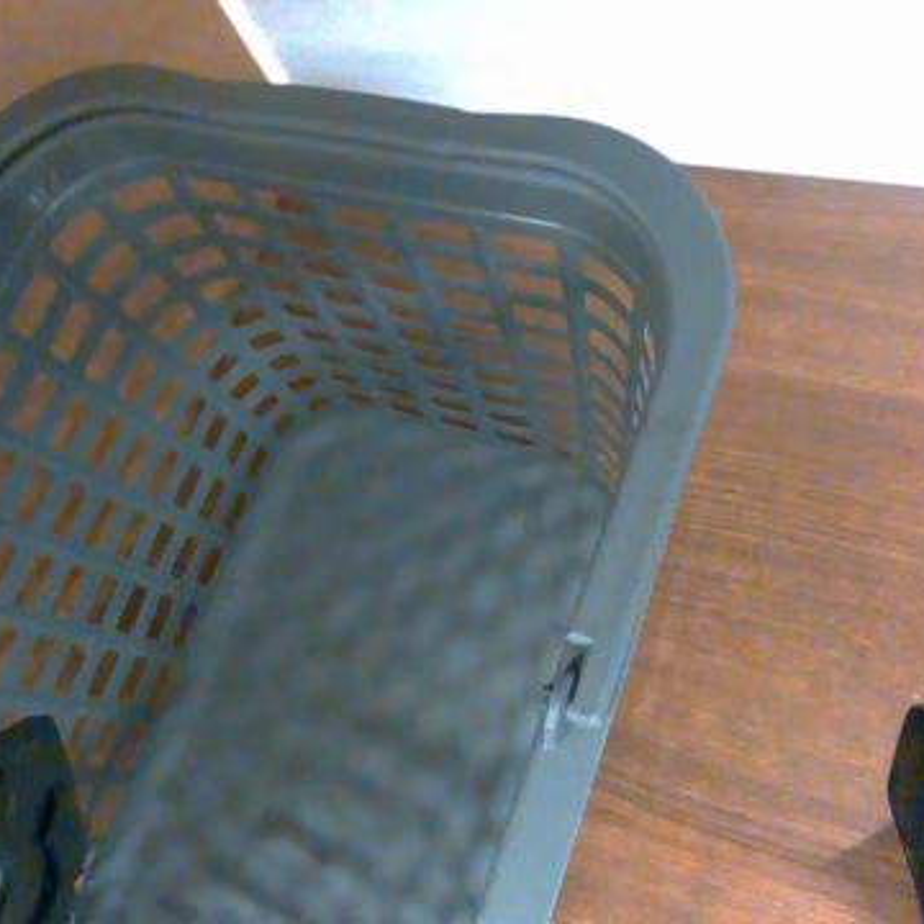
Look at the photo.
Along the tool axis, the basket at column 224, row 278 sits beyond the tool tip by 34.6 centimetres.
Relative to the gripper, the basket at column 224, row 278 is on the left.
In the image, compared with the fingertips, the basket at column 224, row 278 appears higher.
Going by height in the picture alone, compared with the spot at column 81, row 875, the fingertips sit higher.
